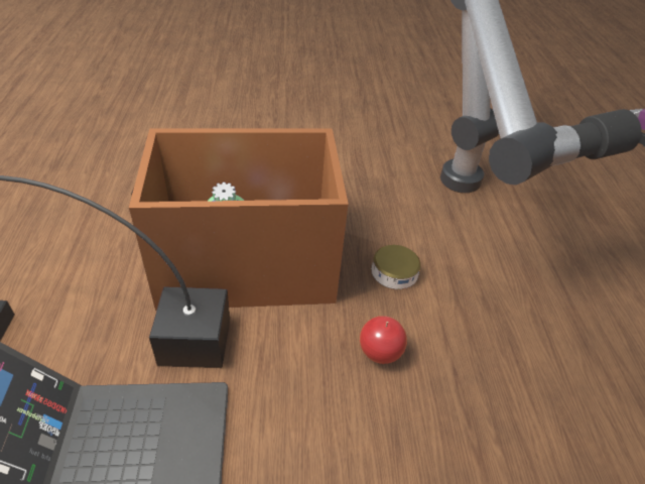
Do you think the gear located at (224,193) or the spot at pixel (218,336) is closer to the camera? Reply in plain English. Answer: Of the gear located at (224,193) and the spot at pixel (218,336), the lower depth value goes to the spot at pixel (218,336).
I'm checking: the can located at (395,266) further than 1300 millimeters from the camera? Answer: no
The spot at pixel (586,207) or the spot at pixel (97,100): which one is nearer the camera? Reply in plain English. Answer: Of the spot at pixel (586,207) and the spot at pixel (97,100), nearest the camera position is the spot at pixel (586,207).
Measure how far the gear located at (224,193) and the can located at (395,266) are from each other. Reply in plain English. Answer: The Euclidean distance from the gear located at (224,193) to the can located at (395,266) measures 320 millimeters.
What's the distance from my viewpoint to the spot at pixel (292,255)? Reply in plain English. Answer: The distance from the camera to the spot at pixel (292,255) is 787 millimeters.
Which is farther from the spot the photo was taken from, the spot at pixel (71,448) or the spot at pixel (493,5)? Reply in plain English. Answer: Between the spot at pixel (71,448) and the spot at pixel (493,5), the one lying at greater depth is the spot at pixel (493,5).
